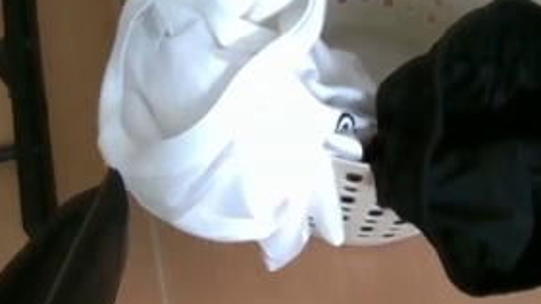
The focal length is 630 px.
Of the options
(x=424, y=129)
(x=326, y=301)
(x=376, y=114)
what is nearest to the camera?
(x=424, y=129)

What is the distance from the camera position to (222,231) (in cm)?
53.0

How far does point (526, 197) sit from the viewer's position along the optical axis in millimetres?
461

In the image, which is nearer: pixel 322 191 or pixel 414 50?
pixel 322 191

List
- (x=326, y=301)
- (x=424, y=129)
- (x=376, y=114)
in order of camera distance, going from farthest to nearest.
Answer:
(x=326, y=301), (x=376, y=114), (x=424, y=129)

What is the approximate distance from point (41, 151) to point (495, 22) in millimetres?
595

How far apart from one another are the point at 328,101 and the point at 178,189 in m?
0.141

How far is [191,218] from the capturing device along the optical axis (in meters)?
0.507

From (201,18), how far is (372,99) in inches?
6.31

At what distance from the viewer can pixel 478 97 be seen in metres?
0.531

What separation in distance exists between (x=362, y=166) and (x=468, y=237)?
102 millimetres

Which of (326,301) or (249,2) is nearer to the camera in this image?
(249,2)

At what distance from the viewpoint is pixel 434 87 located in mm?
456

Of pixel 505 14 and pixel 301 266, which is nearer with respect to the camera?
pixel 505 14

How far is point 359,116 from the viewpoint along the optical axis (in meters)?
0.528

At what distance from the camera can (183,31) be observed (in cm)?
52.0

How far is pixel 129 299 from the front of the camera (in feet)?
2.546

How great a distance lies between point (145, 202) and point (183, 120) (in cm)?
7.7

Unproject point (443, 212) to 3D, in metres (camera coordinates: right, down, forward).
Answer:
(0.131, 0.046, 0.461)

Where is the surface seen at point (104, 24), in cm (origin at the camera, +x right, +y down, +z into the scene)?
(-23.6, -18.2, 94.8)

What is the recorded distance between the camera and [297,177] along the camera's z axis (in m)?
0.492

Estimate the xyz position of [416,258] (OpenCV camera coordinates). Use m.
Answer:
(0.193, 0.140, 0.800)

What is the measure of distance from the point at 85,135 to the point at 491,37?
1.851 feet
